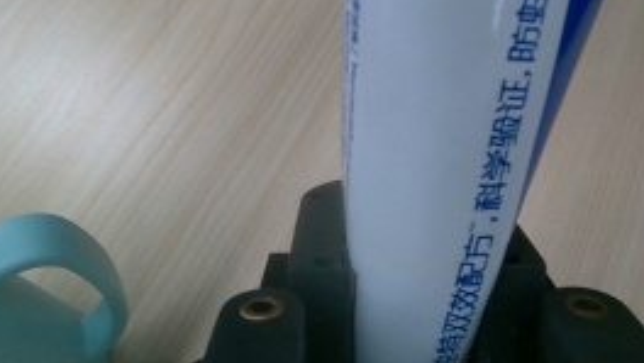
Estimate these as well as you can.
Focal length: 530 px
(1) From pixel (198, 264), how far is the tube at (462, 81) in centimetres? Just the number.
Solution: 19.5
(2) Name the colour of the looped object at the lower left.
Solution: Teal
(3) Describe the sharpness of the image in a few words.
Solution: Slightly blurry and soft
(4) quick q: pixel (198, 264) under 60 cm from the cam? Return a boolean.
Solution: True
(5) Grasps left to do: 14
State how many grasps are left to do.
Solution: 14 grasps
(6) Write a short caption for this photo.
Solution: Printed tube held in a gripper
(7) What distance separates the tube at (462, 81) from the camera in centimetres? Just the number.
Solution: 5.7
